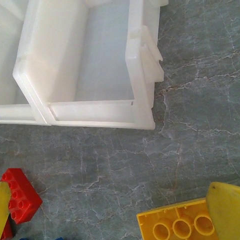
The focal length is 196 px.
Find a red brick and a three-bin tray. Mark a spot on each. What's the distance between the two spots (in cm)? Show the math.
Red brick: pixel (21, 195), depth ≈ 23.3 cm
Three-bin tray: pixel (91, 111), depth ≈ 18.3 cm
Difference across the image ≈ 13.3 cm
Depth difference = 23.3 − 18.3 = 5.0 cm
Total distance = √(difference across the image² + depth difference²) = √(13.3² + 5.0²) = 14.2 cm
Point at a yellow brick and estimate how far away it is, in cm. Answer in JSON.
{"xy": [173, 227], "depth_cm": 14.5}
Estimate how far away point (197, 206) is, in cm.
14.3
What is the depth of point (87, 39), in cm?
25.9
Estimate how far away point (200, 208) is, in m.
0.142
